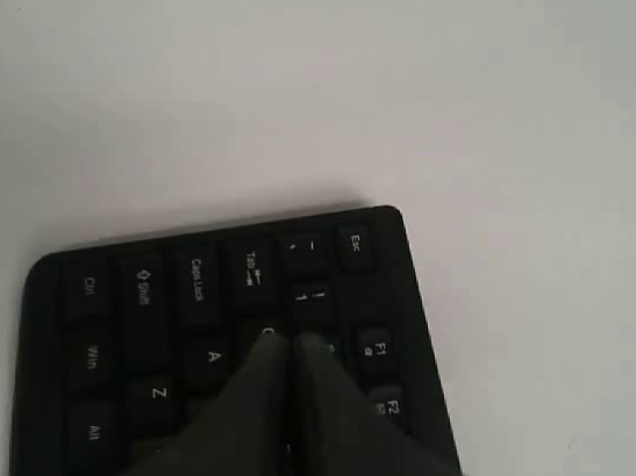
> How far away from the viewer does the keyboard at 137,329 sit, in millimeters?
195 mm
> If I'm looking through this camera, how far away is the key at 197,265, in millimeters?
202 mm
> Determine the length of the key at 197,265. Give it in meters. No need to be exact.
0.03 m
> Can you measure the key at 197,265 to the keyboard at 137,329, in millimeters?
29 mm
